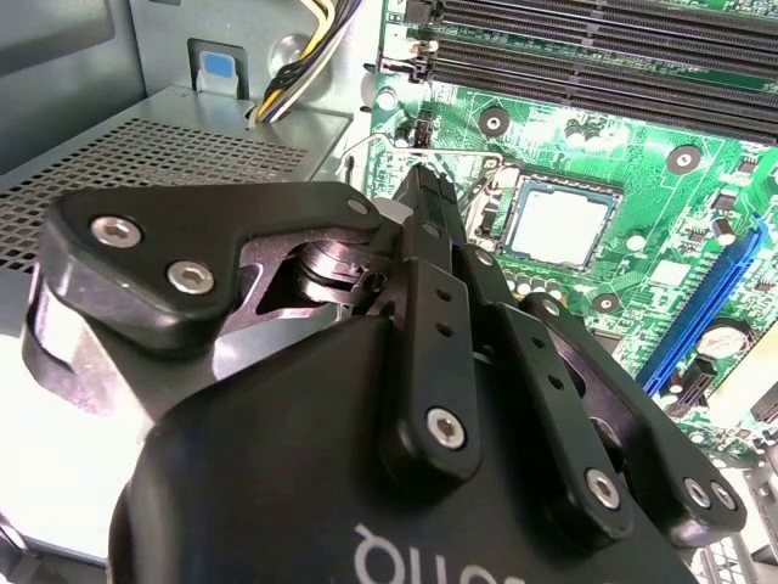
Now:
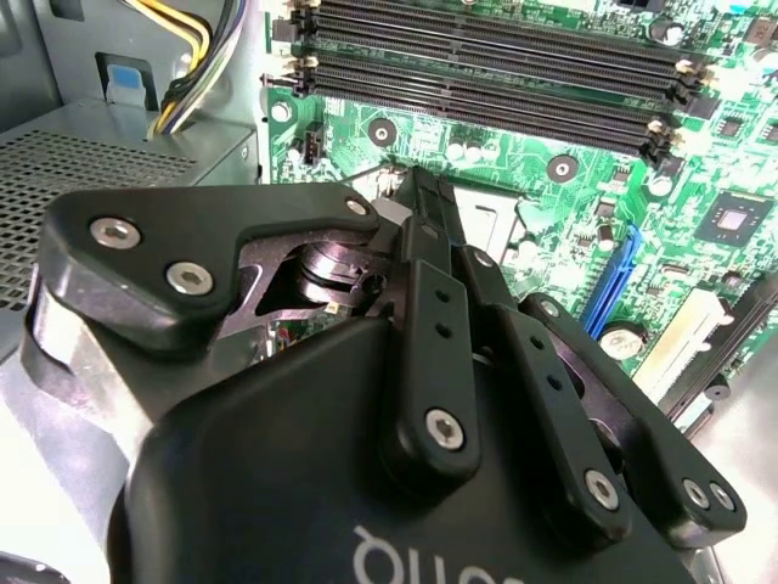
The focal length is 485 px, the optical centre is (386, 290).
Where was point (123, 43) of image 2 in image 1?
[219, 28]
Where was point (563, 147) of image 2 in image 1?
[688, 137]
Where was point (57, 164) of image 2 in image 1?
[162, 154]
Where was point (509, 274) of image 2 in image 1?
[611, 270]
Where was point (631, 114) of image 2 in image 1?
[770, 101]
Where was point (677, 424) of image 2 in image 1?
[767, 425]
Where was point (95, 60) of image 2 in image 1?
[187, 46]
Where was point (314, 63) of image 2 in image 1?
[433, 48]
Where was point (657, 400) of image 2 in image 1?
[754, 401]
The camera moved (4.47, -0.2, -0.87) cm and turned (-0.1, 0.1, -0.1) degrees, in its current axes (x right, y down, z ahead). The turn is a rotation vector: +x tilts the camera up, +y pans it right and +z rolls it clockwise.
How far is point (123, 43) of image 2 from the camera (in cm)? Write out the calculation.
Match in image 1: (219, 28)
Lens distortion: small
Without the rotation = (219, 28) rotated by (0.1, -0.1, 0.1) degrees = (218, 26)
Disparity in x = 218 - 123 = 95 px
Pixels from centre = 218 - 386 = -168 px
Depth = (focal length · move right - pixels from centre · move ahead) / disparity = (485 · 4.47 - (-168) · (-0.87)) / 95 = (2167.95 - 146.16) / 95 = 2021.79 / 95 = 21.3 cm
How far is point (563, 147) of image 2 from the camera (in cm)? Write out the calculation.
Match in image 1: (688, 137)
Lens distortion: small
Without the rotation = (688, 137) rotated by (0.1, -0.1, 0.1) degrees = (687, 137)
Disparity in x = 687 - 563 = 124 px
Pixels from centre = 687 - 386 = 301 px
Depth = (focal length · move right - pixels from centre · move ahead) / disparity = (485 · 4.47 - 301 · (-0.87)) / 124 = (2167.95 - (-261.87)) / 124 = 2429.82 / 124 = 19.6 cm
